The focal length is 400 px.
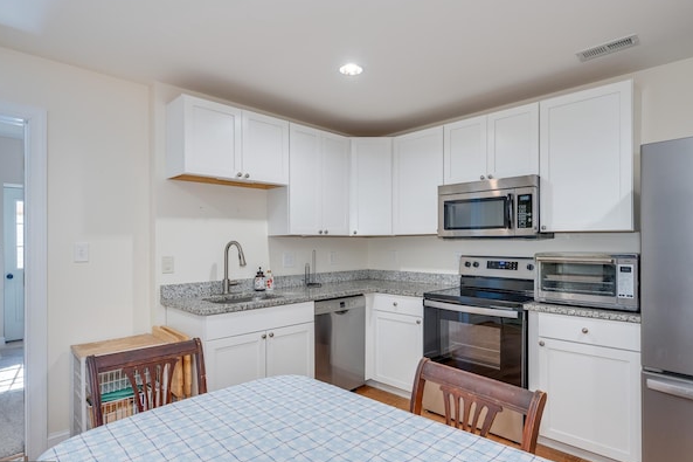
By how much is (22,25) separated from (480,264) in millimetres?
3210

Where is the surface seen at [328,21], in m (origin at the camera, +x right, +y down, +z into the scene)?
(-0.09, -1.03, 1.97)

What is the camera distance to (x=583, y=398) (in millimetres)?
2214

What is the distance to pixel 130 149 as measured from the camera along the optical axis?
2.69 m

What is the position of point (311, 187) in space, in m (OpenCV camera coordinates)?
(-0.29, -0.35, 3.26)

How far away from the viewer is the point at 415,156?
3370 millimetres

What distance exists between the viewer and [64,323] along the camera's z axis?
2430mm

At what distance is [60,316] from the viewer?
2.42m

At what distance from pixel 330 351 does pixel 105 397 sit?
4.82ft

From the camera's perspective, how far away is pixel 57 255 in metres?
2.41

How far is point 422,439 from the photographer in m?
0.99

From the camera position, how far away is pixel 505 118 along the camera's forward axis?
2824 mm

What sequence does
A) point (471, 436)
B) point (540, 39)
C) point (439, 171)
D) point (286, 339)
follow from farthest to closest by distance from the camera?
point (439, 171)
point (286, 339)
point (540, 39)
point (471, 436)

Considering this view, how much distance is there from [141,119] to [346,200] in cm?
167

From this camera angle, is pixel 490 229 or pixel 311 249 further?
pixel 311 249

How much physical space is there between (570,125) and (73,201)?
10.3ft

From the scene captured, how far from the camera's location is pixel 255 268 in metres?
3.23

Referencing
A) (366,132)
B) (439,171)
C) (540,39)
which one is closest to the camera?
(540,39)

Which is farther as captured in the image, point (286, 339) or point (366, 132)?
point (366, 132)

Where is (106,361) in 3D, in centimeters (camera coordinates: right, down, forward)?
(-81, 44, 135)

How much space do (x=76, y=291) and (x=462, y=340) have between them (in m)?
2.51

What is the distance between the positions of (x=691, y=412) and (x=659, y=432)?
0.59 ft

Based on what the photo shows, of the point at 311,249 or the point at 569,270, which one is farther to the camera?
the point at 311,249
